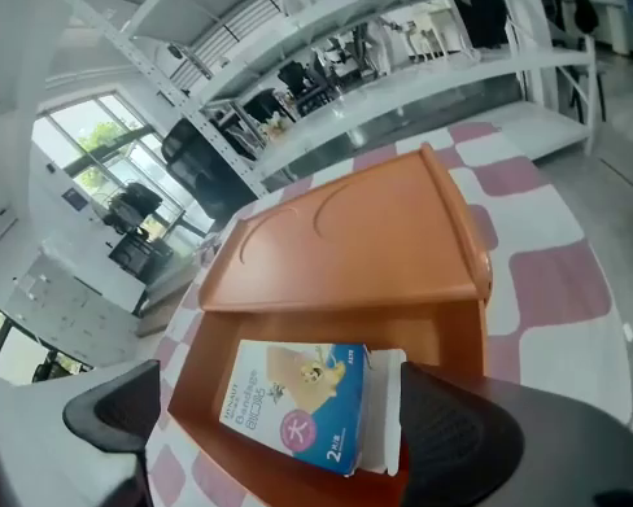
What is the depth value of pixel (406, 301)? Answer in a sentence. Pixel (406, 301) sits about 10cm away.
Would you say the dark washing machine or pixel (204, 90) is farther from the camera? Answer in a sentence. I don't see the dark washing machine anywhere in the frame.
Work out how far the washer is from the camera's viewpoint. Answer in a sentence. I can't tell, because I don't see any washer.
